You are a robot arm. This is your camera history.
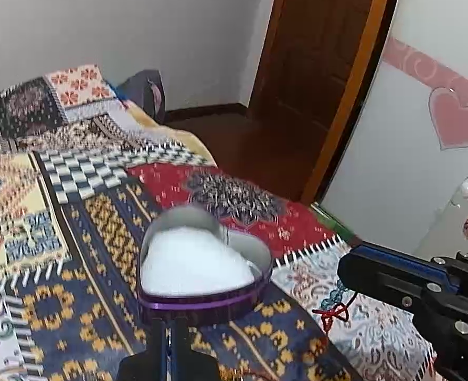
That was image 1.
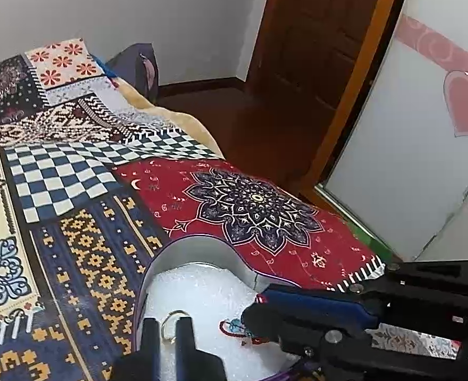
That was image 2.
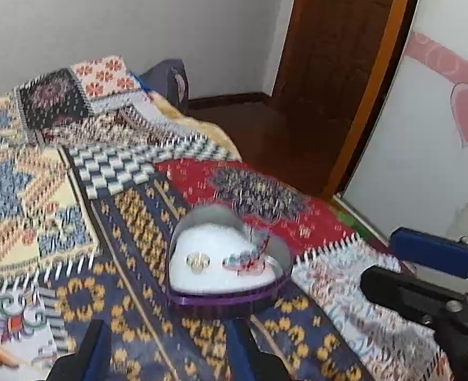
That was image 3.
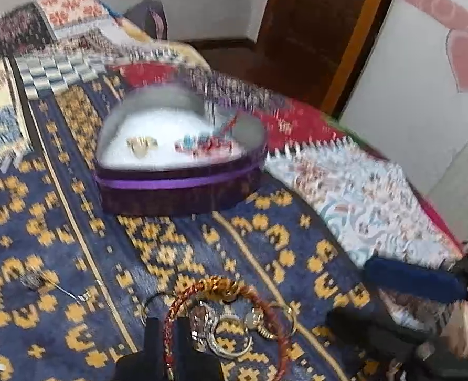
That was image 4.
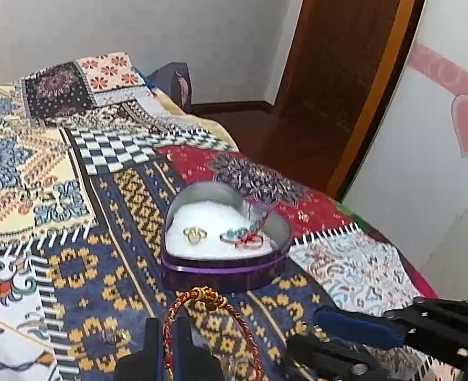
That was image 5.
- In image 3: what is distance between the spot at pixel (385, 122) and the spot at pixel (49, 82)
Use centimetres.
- Approx. 108.6 centimeters.
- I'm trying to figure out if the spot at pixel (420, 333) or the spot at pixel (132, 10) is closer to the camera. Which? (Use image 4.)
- The spot at pixel (420, 333).
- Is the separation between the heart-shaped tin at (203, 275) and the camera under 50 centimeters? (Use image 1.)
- Yes.
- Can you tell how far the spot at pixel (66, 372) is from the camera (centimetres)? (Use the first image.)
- Approx. 15.7 centimeters.
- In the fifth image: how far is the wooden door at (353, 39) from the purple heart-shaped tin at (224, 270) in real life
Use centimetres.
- Approx. 188.4 centimeters.
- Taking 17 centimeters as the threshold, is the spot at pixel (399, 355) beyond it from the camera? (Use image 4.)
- No.
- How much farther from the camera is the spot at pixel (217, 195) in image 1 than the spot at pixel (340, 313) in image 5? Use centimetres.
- 16.2 centimeters.
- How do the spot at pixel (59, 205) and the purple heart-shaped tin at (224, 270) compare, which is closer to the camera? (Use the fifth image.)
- The purple heart-shaped tin at (224, 270).
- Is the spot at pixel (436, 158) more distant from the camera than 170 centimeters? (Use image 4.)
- No.
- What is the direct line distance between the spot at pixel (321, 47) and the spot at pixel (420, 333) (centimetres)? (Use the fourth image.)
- Approx. 192.9 centimeters.
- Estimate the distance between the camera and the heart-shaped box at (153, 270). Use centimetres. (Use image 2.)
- Approx. 17.4 centimeters.
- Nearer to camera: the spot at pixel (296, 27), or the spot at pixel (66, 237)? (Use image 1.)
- The spot at pixel (66, 237).
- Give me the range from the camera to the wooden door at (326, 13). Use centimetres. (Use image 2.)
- Approx. 156.2 centimeters.
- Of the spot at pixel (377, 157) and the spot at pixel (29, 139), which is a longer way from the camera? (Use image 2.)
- The spot at pixel (377, 157).
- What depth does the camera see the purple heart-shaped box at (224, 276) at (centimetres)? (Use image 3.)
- Approx. 23.5 centimeters.
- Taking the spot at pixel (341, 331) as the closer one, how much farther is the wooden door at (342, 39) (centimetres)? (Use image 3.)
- Approx. 146.4 centimeters.
